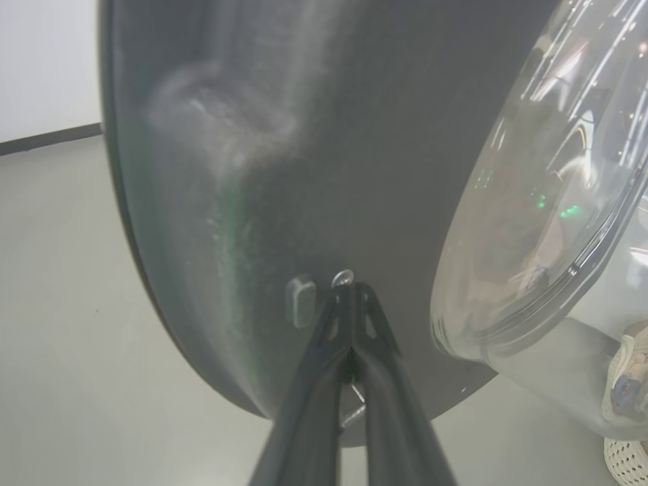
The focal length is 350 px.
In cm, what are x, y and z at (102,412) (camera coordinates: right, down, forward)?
(-29.4, 22.6, 49.2)

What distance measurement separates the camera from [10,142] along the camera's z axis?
33.21 inches

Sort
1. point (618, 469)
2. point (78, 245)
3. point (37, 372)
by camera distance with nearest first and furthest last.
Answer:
point (618, 469), point (37, 372), point (78, 245)

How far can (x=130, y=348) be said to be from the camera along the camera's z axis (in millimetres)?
552

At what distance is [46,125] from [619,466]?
1255 mm

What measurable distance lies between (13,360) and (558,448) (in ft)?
2.63

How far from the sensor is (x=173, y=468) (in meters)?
0.45

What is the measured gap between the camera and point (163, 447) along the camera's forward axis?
46.6 centimetres

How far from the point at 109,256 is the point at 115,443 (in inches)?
13.13

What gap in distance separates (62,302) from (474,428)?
68.2 centimetres

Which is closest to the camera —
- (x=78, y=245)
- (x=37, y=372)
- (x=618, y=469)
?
(x=618, y=469)

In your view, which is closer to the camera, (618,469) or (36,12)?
(618,469)

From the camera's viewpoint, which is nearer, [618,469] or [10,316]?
[618,469]

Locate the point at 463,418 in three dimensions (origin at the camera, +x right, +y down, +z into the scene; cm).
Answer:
(20.9, 26.5, 51.4)

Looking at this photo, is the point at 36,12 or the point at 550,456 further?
the point at 36,12

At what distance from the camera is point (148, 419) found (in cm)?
48.8

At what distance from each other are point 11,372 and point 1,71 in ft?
2.09

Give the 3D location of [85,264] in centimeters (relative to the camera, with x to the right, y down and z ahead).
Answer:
(-42.5, 3.7, 66.2)

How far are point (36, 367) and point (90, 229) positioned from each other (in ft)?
0.91

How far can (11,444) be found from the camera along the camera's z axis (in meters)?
0.47

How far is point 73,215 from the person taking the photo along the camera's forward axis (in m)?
0.75

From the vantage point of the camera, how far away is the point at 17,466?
1.478ft

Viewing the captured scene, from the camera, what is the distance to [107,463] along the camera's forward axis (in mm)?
452
